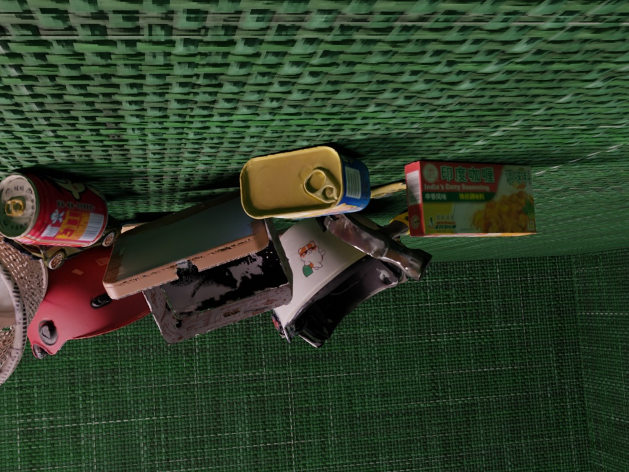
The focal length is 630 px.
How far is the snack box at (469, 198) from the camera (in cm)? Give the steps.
Edge pixels: (406, 198), (533, 198)
True size ≈ 13.7 cm
Size in the image = 533 - 406 = 127 px
Distance from the camera = focal length × true size / size in the image = 630 × 13.7 / 127 = 68.0 cm
